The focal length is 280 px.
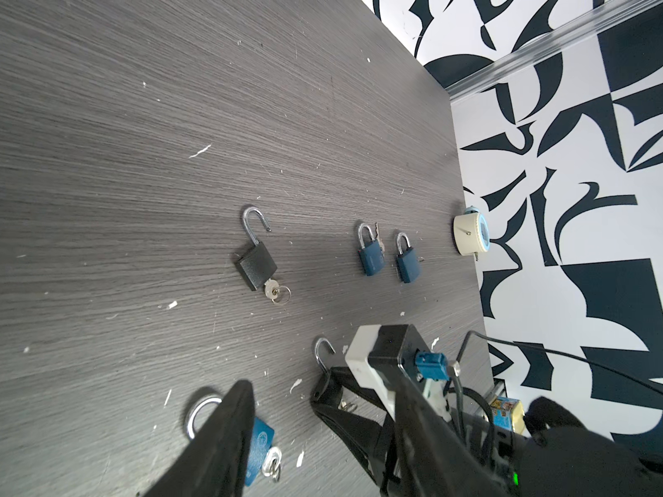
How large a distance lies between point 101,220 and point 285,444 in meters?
0.22

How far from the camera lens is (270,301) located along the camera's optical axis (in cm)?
25.8

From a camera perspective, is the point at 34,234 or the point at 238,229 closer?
the point at 34,234

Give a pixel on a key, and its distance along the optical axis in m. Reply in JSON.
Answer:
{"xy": [274, 292], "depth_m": 0.258}

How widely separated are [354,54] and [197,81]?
28.8cm

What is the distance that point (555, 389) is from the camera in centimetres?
66.4

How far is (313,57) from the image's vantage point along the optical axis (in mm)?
350

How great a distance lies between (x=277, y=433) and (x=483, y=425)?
167mm

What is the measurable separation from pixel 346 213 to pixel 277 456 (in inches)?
9.76

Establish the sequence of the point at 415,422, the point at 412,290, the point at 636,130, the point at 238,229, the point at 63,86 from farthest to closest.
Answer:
the point at 636,130
the point at 412,290
the point at 238,229
the point at 63,86
the point at 415,422

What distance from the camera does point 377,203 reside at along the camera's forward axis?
417 millimetres

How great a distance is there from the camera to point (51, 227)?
154mm

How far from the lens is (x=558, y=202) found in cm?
65.6

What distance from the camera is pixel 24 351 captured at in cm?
14.2

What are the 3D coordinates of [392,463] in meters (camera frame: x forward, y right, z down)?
(0.212, 0.044, 0.147)

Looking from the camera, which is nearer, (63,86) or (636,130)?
(63,86)

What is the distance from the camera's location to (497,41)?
65.6 cm

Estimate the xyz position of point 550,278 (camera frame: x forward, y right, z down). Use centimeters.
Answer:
(66.7, 50.5, 6.4)
